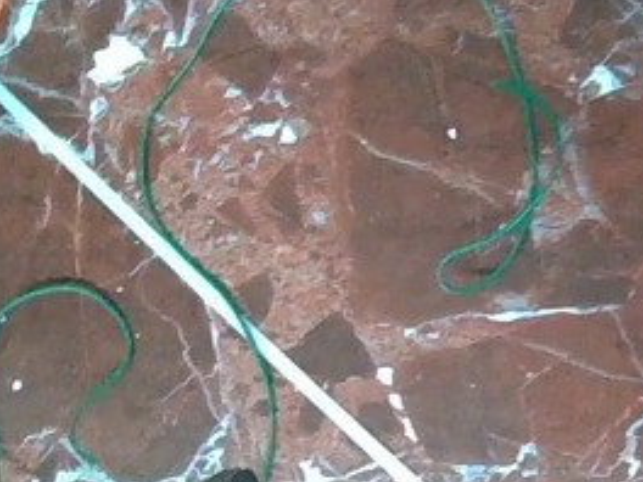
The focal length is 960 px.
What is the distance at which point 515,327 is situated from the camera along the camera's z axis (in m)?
0.308

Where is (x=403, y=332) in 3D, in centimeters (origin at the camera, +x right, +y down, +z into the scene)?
(2.7, 3.0, 32.1)

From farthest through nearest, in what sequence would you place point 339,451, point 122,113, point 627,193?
point 122,113, point 339,451, point 627,193

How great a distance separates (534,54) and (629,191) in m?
0.054

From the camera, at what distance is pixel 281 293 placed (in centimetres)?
33.7

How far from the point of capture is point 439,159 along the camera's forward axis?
1.055ft

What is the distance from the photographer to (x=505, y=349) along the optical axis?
309mm

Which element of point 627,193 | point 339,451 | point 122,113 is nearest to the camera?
point 627,193

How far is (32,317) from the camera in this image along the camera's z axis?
0.369 m

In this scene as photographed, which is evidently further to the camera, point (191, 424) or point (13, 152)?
point (13, 152)

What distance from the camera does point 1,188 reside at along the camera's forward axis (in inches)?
14.84

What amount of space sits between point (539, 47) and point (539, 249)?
6.5 centimetres

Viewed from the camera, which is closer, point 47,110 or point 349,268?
point 349,268

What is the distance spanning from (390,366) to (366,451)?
0.030m

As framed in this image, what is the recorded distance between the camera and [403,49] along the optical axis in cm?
32.9

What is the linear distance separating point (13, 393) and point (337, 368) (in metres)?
0.125

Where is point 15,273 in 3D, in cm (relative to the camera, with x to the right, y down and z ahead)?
(-11.0, 1.3, 37.3)

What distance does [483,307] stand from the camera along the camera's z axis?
31.2cm

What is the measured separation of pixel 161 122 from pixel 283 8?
5.8cm

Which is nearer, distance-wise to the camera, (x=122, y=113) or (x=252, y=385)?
(x=252, y=385)

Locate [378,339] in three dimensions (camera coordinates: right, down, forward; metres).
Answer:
(0.019, 0.033, 0.324)

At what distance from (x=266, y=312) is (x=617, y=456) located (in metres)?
0.129

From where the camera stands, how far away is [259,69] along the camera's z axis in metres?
0.346
